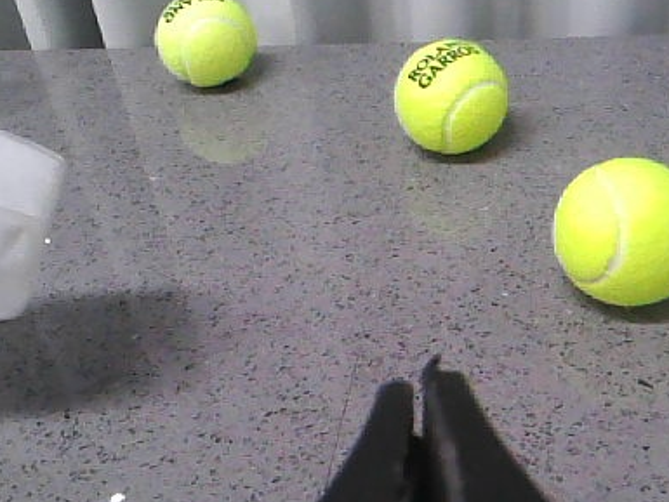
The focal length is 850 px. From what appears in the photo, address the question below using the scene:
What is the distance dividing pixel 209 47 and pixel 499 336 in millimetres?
321

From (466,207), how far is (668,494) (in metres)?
0.199

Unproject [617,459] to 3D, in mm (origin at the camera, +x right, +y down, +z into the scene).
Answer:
(106, 78, 320)

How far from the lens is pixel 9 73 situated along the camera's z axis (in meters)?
0.687

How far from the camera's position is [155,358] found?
40.1cm

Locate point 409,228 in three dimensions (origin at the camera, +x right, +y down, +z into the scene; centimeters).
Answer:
(4.0, -1.2, 45.6)

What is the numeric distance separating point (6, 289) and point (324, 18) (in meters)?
0.426

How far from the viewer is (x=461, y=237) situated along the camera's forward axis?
1.457 feet

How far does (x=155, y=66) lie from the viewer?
669 millimetres

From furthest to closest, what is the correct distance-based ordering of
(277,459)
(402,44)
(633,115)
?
(402,44), (633,115), (277,459)

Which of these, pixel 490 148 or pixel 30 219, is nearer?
pixel 30 219

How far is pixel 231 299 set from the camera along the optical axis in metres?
0.427

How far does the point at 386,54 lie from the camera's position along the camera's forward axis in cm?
64.2

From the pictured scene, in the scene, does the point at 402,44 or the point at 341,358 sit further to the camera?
the point at 402,44

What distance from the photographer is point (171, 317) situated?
0.422 m

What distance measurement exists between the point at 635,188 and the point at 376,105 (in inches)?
9.98

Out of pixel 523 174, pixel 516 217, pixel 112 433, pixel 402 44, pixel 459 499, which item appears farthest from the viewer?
pixel 402 44

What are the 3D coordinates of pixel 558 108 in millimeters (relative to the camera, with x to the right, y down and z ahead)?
(145, -92, 541)

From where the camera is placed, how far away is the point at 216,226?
481 mm

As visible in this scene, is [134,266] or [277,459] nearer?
[277,459]

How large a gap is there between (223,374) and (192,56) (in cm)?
28.7

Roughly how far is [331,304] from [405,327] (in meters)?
0.040

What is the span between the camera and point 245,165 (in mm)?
530
